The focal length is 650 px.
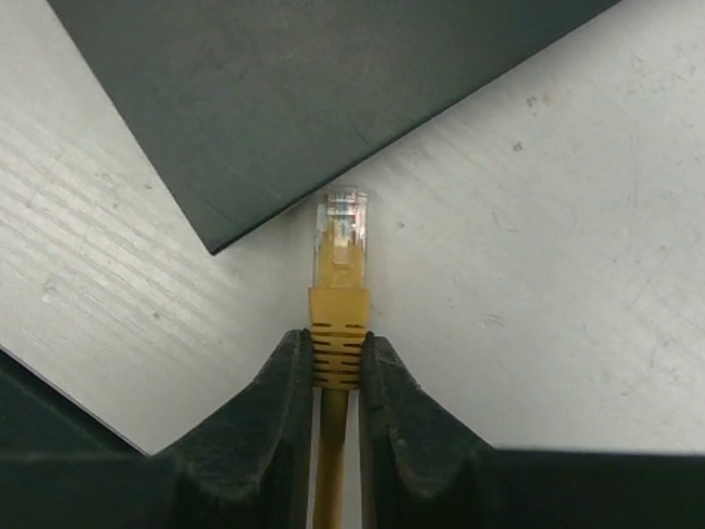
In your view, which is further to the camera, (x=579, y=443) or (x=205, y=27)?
(x=579, y=443)

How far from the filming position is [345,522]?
154mm

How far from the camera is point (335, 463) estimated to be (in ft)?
0.437

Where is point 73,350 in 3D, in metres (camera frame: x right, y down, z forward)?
(-0.065, 0.020, 0.148)

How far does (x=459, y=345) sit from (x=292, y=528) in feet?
0.270

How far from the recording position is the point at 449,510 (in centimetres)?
4.1

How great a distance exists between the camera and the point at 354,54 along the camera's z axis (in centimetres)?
12.3

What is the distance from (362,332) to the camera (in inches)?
5.43

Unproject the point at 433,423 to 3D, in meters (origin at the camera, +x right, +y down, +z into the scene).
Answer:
(0.011, 0.022, 0.091)

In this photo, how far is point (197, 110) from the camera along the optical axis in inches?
4.79

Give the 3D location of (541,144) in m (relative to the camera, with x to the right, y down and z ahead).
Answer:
(0.044, -0.028, 0.151)

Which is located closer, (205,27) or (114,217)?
(205,27)

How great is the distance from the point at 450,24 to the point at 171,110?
0.183 ft

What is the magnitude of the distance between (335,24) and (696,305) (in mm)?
109

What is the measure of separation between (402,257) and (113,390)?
74 mm

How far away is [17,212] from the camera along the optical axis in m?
0.145

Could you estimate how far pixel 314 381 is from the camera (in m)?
0.127

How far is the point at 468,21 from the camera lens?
12.4cm

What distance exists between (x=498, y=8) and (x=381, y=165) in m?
0.042

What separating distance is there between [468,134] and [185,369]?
0.086 m

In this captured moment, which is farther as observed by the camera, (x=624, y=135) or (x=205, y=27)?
(x=624, y=135)
